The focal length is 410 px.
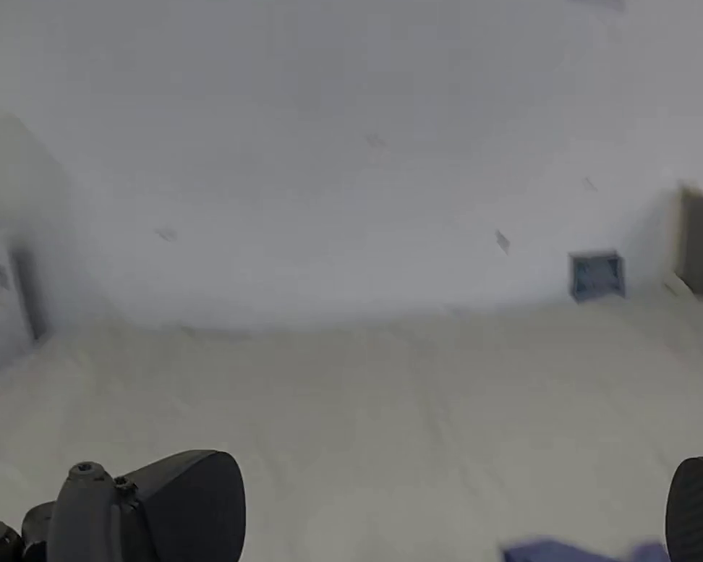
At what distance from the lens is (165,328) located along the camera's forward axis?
1.14 m

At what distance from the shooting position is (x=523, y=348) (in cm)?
81.8

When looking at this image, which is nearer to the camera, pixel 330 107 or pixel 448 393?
pixel 448 393

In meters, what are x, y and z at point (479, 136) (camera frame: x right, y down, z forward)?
(0.339, -0.399, 1.042)

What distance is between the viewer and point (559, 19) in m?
0.93

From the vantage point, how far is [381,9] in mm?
970

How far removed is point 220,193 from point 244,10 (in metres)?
0.52

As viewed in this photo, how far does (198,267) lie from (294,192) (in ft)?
1.21

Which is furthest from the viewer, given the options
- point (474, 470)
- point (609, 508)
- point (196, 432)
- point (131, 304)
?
point (131, 304)

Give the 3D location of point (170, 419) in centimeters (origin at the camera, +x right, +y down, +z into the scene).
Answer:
(-33.6, 24.5, 68.9)

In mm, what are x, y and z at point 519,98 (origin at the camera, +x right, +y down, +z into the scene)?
(448, -516, 1003)

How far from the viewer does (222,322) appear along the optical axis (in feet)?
4.04

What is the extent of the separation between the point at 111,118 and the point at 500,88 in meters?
1.17

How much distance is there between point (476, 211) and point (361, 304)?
1.369 feet

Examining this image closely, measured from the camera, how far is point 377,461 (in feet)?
1.79

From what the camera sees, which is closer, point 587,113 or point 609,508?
point 609,508

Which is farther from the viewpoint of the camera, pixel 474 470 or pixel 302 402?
pixel 302 402

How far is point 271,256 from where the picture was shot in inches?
46.11

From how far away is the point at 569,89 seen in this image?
0.98 m

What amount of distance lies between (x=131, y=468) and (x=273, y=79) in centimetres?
96.4

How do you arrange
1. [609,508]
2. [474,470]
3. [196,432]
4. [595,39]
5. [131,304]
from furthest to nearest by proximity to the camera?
[131,304] → [595,39] → [196,432] → [474,470] → [609,508]

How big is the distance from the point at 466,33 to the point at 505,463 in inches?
41.42

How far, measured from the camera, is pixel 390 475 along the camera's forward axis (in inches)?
20.25
